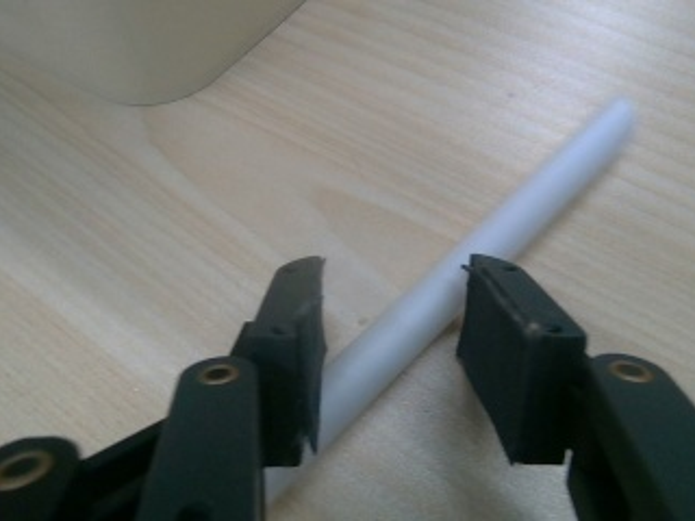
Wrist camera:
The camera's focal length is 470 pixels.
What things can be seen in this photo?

A pale stick-like tube, a beige object with a rounded corner, black gripper jaws and a light wood-grain surface are in view.

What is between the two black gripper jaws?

A long pale rod is between the jaws.

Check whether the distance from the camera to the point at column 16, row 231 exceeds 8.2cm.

yep

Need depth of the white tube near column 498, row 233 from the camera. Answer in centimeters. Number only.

11.8

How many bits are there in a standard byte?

Eight bits

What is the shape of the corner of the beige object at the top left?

Rounded

